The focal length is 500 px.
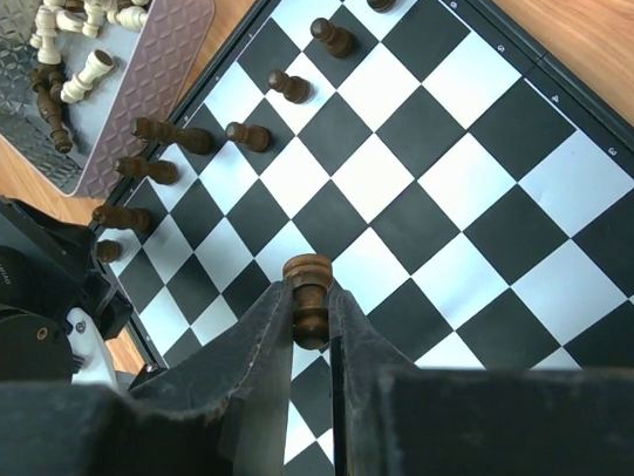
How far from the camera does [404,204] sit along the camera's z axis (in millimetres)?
266

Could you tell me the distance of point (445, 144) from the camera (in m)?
0.256

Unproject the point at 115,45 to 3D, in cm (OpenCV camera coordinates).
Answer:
(-16.2, -15.6, 40.9)

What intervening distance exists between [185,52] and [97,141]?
88 mm

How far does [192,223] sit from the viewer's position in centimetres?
34.1

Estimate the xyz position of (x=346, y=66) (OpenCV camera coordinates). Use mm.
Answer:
(17, -97, 284)

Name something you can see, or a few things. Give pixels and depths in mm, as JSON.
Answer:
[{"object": "board", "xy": [496, 192], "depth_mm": 243}, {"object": "dark brown pawn", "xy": [309, 273], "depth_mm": 151}]

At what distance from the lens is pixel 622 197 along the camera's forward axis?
21.7 cm

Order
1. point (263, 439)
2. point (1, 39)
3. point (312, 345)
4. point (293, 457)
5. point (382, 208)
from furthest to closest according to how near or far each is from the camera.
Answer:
point (1, 39), point (293, 457), point (382, 208), point (312, 345), point (263, 439)

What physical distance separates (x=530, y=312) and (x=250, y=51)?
0.226 metres

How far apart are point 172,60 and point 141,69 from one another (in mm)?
26

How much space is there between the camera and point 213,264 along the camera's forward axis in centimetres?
33.1

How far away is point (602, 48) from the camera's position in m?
0.239

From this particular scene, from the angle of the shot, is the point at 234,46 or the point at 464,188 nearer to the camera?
the point at 464,188

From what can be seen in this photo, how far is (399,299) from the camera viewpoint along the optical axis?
26.8 centimetres

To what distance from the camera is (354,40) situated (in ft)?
0.925

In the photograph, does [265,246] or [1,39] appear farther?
[1,39]

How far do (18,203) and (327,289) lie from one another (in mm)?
227
